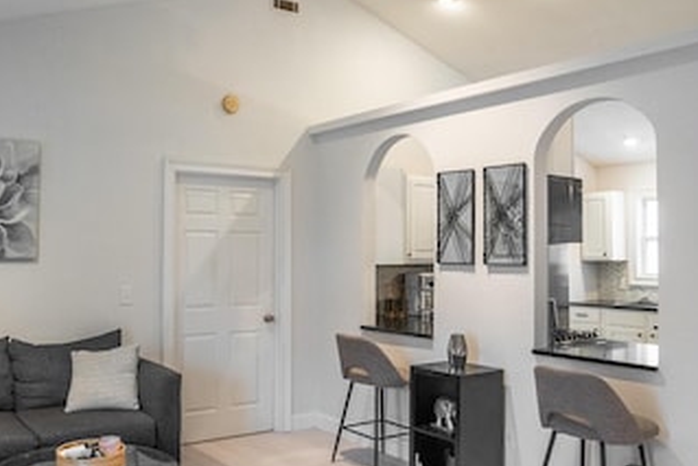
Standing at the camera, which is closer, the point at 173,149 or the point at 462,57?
the point at 173,149

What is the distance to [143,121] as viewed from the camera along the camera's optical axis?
16.0 ft

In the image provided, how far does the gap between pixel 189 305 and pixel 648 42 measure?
3.25m

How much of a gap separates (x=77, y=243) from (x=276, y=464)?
1.90 m

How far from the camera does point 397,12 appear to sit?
19.4ft

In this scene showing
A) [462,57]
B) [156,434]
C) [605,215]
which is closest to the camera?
[156,434]

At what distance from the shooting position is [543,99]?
4.05 meters

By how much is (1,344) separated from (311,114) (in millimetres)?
2832

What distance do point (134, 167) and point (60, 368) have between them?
143cm

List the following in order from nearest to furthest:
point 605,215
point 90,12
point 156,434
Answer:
point 156,434, point 90,12, point 605,215

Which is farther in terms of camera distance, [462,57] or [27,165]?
[462,57]

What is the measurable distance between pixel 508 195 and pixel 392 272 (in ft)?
5.41

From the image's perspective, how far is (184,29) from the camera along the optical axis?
5.07m

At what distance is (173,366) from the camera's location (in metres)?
4.97

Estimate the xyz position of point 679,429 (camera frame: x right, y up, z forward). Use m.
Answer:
(1.45, -0.88, 3.44)

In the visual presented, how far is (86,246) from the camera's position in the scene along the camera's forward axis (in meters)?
4.62

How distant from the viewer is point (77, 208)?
459 centimetres

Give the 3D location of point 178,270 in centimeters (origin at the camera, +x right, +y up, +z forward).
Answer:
(-120, -26, 502)

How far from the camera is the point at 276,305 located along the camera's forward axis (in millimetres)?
5488

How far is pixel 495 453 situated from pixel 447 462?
0.92 feet

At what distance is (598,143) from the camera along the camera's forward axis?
746 centimetres

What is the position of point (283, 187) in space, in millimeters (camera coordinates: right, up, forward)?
(-507, 345, 5505)

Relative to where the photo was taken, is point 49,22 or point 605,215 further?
point 605,215
